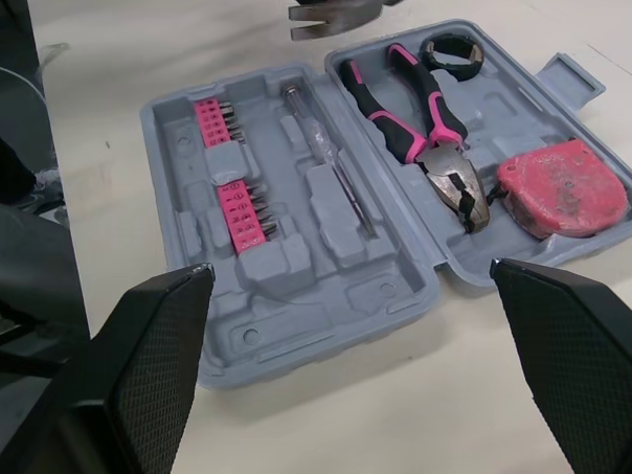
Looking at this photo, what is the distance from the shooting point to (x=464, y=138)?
0.790 feet

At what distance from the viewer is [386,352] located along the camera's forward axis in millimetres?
191

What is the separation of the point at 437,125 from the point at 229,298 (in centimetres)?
15.4

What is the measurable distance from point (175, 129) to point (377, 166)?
0.137 metres

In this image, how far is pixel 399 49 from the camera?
11.12 inches

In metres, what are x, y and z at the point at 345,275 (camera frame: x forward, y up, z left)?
(0.204, -0.019, -0.015)

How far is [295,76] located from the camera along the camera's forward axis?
0.923 feet

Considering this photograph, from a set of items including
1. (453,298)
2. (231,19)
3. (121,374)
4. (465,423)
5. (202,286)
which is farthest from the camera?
(231,19)

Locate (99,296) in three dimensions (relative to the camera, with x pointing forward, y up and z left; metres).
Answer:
(0.219, -0.032, 0.116)

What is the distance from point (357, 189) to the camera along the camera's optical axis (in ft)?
0.743

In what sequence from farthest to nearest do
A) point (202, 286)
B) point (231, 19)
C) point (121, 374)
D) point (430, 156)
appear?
point (231, 19) > point (430, 156) > point (202, 286) > point (121, 374)

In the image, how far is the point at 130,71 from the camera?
0.326m

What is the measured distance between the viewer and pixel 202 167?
247mm

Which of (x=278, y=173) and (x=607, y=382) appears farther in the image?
(x=278, y=173)

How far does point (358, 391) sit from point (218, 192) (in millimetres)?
129

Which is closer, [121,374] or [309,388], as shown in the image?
[121,374]

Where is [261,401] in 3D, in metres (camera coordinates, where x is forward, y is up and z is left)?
(0.182, -0.073, 0.024)

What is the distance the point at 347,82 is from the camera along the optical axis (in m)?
0.278

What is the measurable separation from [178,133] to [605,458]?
265 millimetres

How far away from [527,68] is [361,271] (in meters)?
0.221

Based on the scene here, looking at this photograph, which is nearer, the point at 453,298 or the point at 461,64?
the point at 453,298

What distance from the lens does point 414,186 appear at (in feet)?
0.736

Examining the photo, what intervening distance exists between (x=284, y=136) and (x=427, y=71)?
105 millimetres
